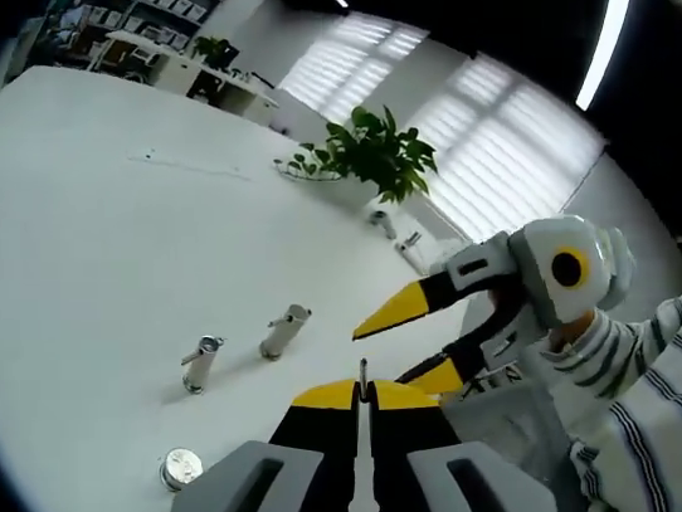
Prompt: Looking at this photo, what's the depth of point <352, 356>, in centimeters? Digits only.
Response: 32.9

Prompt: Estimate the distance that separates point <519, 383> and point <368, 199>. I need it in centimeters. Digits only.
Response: 72.5

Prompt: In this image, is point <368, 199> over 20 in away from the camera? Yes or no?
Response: Yes

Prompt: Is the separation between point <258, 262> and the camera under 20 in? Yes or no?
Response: Yes

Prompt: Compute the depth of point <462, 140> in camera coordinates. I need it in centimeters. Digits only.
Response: 221.7

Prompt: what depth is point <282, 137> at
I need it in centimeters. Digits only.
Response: 120.9

